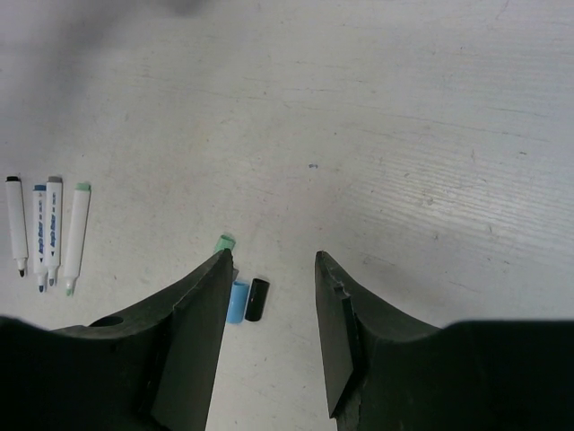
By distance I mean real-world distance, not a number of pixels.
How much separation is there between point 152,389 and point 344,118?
0.719ft

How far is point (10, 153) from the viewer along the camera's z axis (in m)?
0.403

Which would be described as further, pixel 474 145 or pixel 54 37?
pixel 54 37

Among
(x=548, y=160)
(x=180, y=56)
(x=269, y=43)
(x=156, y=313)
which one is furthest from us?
(x=180, y=56)

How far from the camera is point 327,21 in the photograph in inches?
10.02

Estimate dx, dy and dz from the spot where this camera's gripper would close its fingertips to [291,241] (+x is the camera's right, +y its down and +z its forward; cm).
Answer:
(0.9, -0.2, 11.1)

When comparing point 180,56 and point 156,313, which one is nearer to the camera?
point 156,313

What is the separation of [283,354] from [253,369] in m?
0.030

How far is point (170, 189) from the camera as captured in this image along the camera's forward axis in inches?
12.07

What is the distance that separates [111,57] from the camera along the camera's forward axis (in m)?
0.342

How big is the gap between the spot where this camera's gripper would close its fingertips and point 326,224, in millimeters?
107

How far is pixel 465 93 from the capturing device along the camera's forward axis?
21.7 centimetres

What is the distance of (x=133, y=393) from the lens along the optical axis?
6.1cm

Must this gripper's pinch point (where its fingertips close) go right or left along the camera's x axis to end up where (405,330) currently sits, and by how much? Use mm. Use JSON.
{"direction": "right", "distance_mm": 31}

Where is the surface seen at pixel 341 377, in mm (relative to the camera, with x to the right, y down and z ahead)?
(12, 36, 81)

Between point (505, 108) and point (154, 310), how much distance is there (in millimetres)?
222

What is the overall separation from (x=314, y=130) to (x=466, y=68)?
0.342 ft

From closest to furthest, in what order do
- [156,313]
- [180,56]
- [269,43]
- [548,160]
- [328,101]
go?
1. [156,313]
2. [548,160]
3. [328,101]
4. [269,43]
5. [180,56]

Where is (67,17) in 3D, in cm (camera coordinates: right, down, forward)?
(-23.5, -21.7, 37.1)

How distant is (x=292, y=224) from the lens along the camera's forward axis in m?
0.260

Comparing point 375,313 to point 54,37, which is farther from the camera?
point 54,37

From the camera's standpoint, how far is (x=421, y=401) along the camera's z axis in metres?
0.043

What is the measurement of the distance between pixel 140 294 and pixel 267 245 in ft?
0.449

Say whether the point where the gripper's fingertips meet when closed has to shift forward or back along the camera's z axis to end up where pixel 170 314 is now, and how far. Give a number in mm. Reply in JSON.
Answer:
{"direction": "back", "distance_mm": 67}

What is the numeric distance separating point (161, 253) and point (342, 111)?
193mm

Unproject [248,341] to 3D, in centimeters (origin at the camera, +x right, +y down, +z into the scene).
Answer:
(-3.0, 9.3, 27.1)

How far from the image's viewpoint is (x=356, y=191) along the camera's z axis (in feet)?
0.794
